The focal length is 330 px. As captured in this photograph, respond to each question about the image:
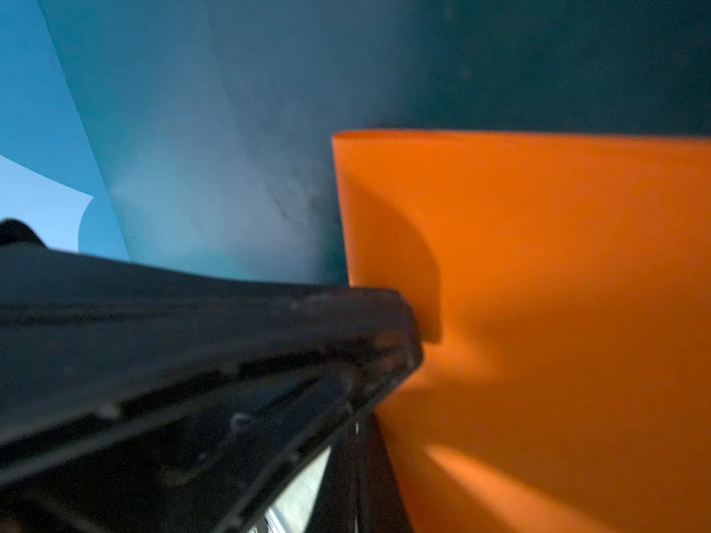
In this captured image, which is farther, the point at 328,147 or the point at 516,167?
the point at 328,147

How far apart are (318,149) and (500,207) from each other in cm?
4.6

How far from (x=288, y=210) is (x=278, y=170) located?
1.1 centimetres

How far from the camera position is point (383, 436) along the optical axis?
90 millimetres

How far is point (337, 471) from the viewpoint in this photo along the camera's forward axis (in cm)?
7.4

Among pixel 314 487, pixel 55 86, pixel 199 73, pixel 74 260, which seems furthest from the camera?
pixel 55 86

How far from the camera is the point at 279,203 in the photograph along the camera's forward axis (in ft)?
0.322

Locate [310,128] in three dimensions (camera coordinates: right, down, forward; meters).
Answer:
(-0.010, -0.031, 0.075)

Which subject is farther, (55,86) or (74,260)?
(55,86)

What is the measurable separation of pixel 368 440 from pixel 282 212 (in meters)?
0.062

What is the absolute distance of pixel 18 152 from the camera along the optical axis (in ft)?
1.316

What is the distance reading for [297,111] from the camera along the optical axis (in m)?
0.076

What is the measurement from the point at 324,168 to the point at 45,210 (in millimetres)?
559

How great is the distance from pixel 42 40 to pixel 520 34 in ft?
1.845

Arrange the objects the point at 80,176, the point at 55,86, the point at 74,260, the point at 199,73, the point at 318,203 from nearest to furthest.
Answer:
the point at 74,260, the point at 318,203, the point at 199,73, the point at 55,86, the point at 80,176

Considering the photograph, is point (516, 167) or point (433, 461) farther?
point (433, 461)

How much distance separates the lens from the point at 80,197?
45.8 cm

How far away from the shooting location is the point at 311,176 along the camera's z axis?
0.269 ft

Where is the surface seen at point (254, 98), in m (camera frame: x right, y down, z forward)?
(-0.028, -0.044, 0.088)

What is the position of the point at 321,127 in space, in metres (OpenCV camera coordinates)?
(-0.008, -0.029, 0.072)

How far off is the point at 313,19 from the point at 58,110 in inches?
20.74

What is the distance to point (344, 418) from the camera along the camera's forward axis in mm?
65

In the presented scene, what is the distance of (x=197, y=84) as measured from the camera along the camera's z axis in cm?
11.3
